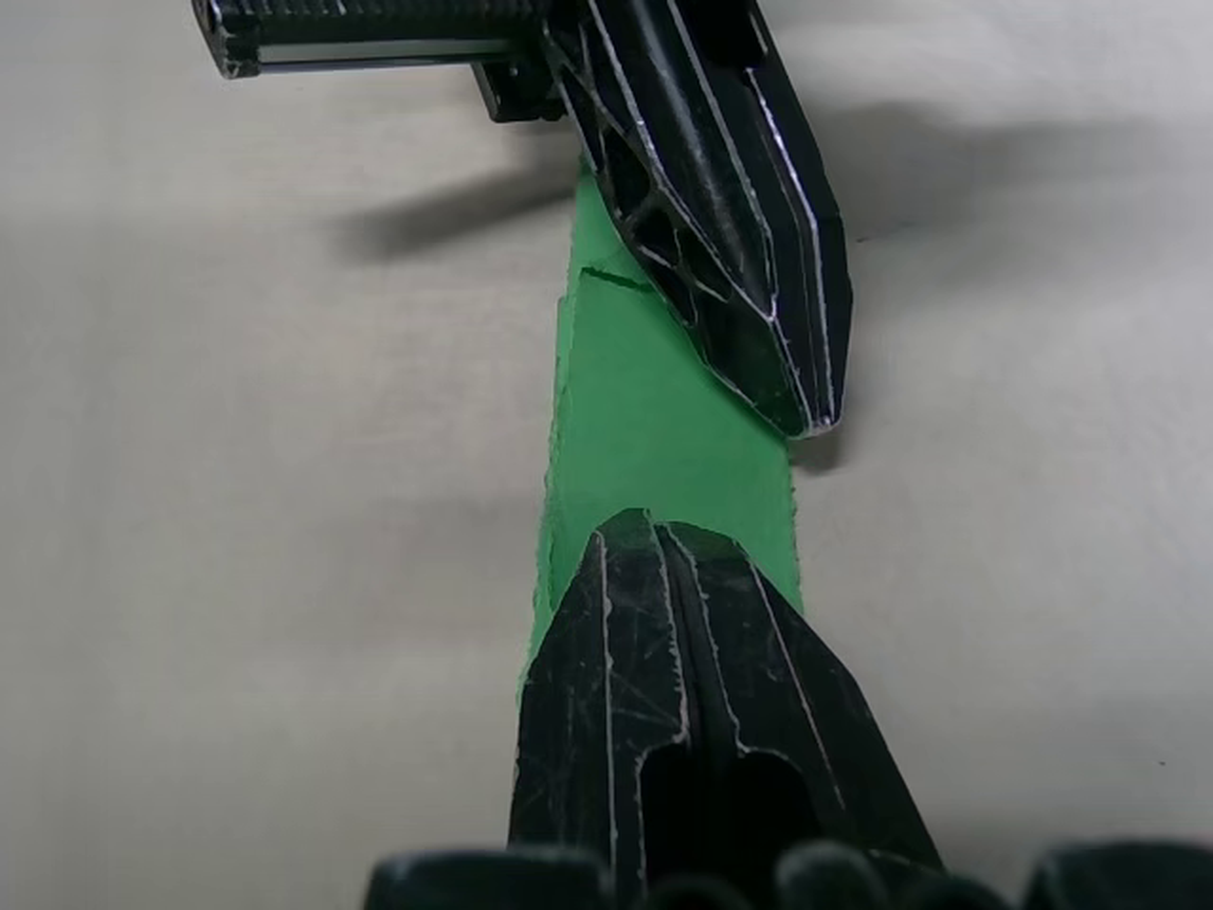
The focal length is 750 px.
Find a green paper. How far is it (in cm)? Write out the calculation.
Pixel: (654, 408)
Opposite edges: (553, 411), (769, 425)
Apparent size = √((769 - 553)² + (425 - 411)²) = 216 px
Actual size ≈ 3.3 cm
Distance from the camera = focal length · actual size / apparent size = 750 · 3.3 / 216 = 11.5 cm
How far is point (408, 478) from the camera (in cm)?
11.1
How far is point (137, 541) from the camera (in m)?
0.104
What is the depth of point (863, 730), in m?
0.064
